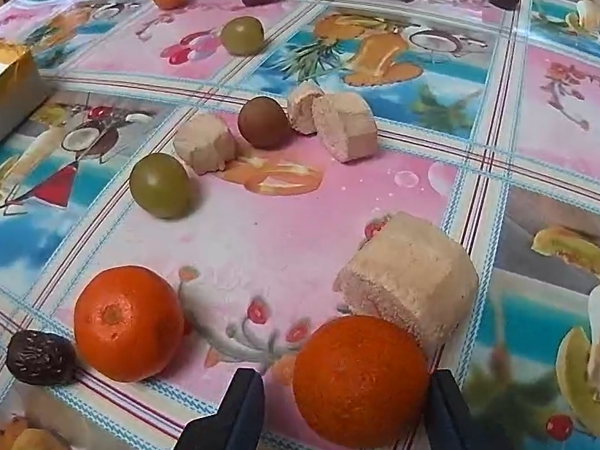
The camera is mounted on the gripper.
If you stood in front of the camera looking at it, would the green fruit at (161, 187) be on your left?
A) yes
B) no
B)
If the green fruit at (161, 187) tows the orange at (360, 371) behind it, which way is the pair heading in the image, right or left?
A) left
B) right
A)
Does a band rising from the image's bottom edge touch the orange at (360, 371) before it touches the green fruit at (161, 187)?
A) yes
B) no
A)
